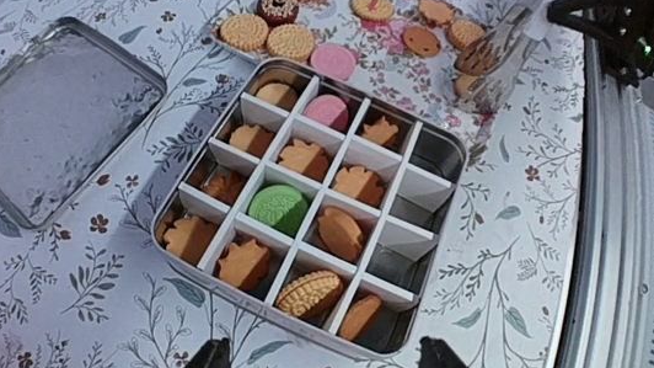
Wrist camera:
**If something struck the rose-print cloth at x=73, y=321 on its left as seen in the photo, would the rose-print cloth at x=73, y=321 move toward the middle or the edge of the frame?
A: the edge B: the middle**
B

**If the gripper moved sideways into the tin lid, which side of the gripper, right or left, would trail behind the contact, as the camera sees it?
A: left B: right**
B

